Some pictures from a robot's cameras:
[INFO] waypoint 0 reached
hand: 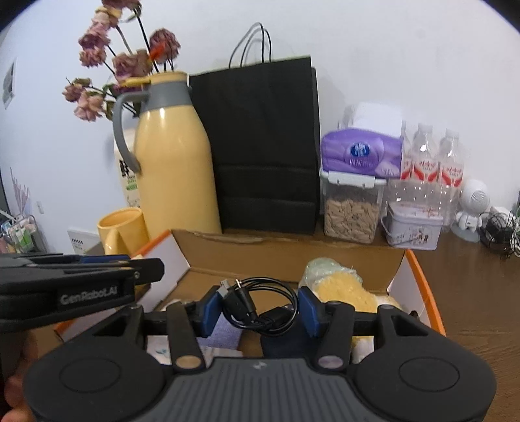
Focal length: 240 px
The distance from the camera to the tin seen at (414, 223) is 35.8 cm.
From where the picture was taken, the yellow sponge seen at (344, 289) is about 19.2 cm away.
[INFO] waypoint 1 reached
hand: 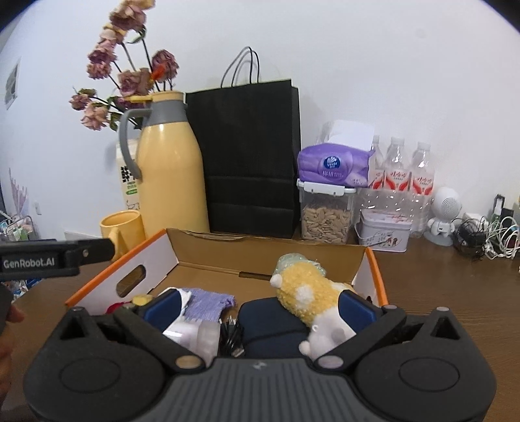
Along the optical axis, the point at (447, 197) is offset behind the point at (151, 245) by 7.0 cm.
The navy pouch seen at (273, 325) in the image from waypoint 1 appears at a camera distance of 24.5 cm.
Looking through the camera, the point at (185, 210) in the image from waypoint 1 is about 42.9 cm away.
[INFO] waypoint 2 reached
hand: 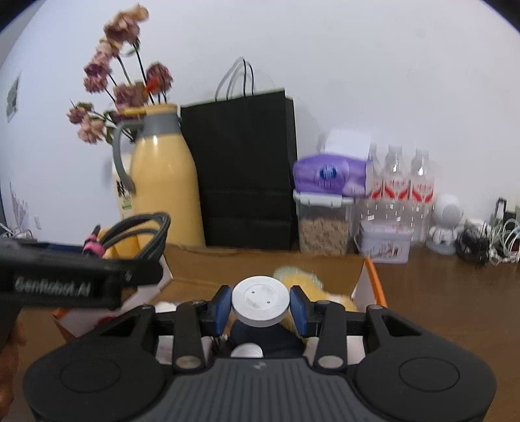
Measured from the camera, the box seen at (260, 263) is 33.9 cm away.
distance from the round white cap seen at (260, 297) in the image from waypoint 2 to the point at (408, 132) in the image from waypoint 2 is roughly 52.4 cm
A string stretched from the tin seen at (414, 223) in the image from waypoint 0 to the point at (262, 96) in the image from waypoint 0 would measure 34.6 cm.
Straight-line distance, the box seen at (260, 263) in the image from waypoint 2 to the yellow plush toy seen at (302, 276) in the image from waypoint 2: 10.2 cm.
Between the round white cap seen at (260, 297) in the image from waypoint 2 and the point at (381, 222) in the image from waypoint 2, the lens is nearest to the round white cap seen at (260, 297) in the image from waypoint 2.
